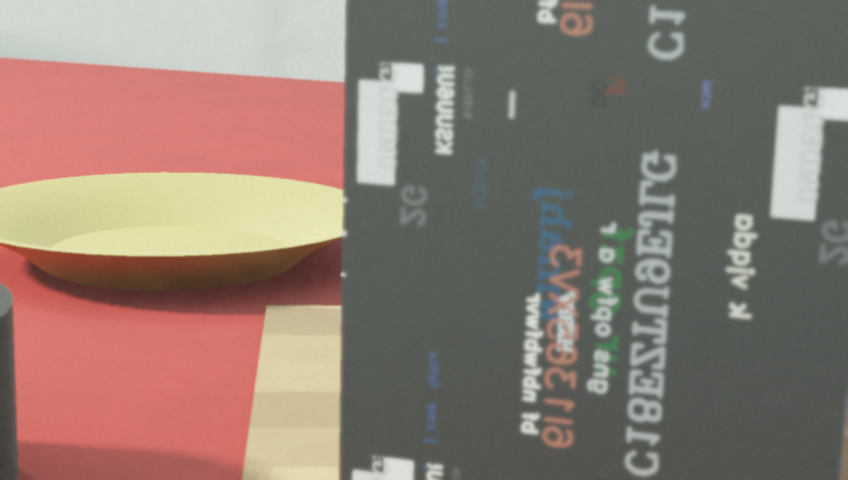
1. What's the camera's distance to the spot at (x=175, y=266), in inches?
22.1
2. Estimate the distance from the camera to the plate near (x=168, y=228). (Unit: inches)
26.4
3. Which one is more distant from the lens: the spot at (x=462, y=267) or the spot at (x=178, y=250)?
spot at (x=178, y=250)
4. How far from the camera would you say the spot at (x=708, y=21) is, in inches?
11.0
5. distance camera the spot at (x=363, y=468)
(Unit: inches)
12.5
